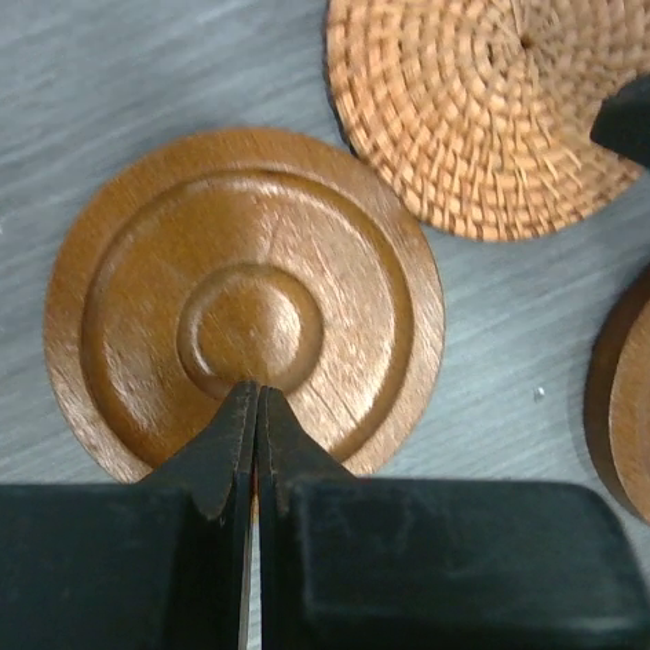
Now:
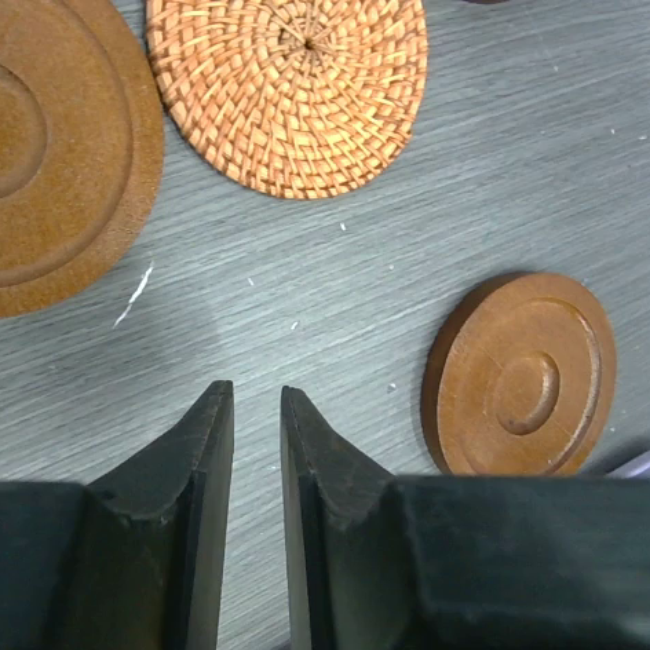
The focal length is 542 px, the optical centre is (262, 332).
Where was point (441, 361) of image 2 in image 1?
[612, 358]
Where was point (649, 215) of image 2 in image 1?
out of view
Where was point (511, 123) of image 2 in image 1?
out of view
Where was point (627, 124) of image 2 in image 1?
out of view
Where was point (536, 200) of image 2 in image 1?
out of view
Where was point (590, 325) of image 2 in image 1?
out of view
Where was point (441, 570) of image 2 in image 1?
on the gripper
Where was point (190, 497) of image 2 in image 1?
on the gripper
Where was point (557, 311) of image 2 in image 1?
out of view
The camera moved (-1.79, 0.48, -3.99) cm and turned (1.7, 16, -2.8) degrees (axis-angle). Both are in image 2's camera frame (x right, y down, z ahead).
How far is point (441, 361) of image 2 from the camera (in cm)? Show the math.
Same point in image 1: (612, 358)
Lens distortion: small
Corrected for the turn = (612, 358) rotated by (-1.7, -16, 2.8) degrees = (425, 382)
Shift in y = 382 - 361 = 21 px
Pixels from centre = 382 - 332 = 50 px
Depth = (focal length * move down - pixels from centre * move ahead) / shift = (542 * 0.48 - 50 * (-3.99)) / 21 = (260.16 - (-199.5)) / 21 = 459.66 / 21 = 21.9 cm
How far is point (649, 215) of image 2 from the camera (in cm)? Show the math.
Same point in image 1: out of view, so can't triangulate
Depth ≈ 27.2 cm
